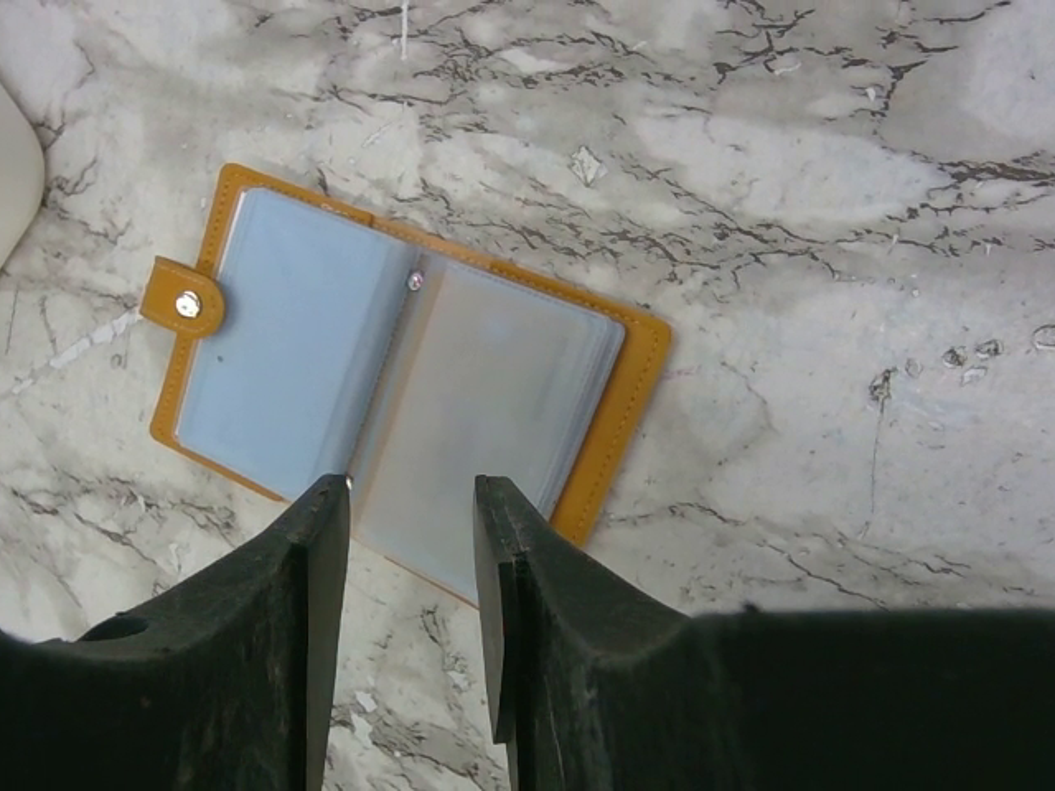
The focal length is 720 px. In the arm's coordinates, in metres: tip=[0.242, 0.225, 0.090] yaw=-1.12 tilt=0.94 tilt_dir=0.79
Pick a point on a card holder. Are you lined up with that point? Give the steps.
Card holder: at (389, 361)
Spot straight below the gripper: (521, 456)
Gap right in the picture ≈ -0.041 m
Gap up in the picture ≈ 0.029 m
Picture right, in the arm's axes = (cos(yaw), sin(yaw)) = (cos(-1.12), sin(-1.12)) = (0.436, -0.900)
Picture up, in the arm's axes = (-sin(yaw), cos(yaw)) = (0.900, 0.436)
Move = gap right · picture right + gap up · picture up = -0.041 · (0.436, -0.900) + 0.029 · (0.900, 0.436) = (0.008, 0.050) m
New position = tip + move = (0.242, 0.225) + (0.008, 0.050) = (0.250, 0.275) m
Distance to move = √(0.008² + 0.050²) = 0.051 m
Lined up (within 0.02 m)? 0.051 ≥ 0.02, so no
